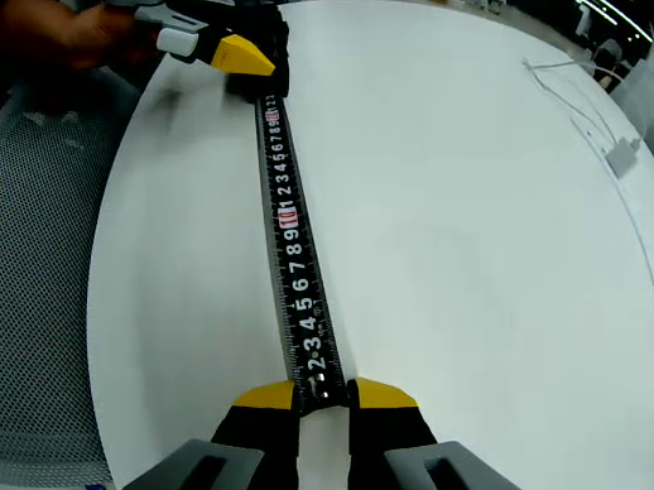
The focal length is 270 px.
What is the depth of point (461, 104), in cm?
21.2
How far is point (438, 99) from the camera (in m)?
0.213
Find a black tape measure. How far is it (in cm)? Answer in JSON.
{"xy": [307, 336], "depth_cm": 11.4}
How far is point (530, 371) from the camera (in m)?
0.119
